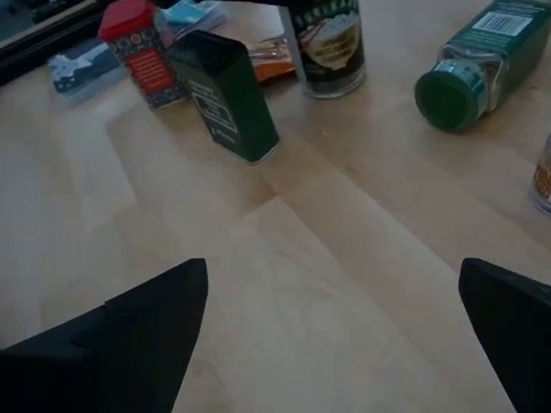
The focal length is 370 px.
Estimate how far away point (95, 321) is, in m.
0.07
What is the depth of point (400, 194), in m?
0.23
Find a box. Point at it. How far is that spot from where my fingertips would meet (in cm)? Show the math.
Where the fingertips would meet: pixel (332, 271), depth ≈ 10.9 cm
Box: pixel (224, 94), depth ≈ 23.4 cm
Forward = object depth - fingertip depth = 23.4 - 10.9 = 12.5 cm
Right of the fingertips ≈ -5.6 cm
Down from the fingertips ≈ -9.0 cm
Total distance = sqrt(forward^2 + right^2 + down^2) = sqrt(12.5^2 + (-5.6)^2 + (-9.0)^2) = 16.4 cm
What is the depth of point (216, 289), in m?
0.22
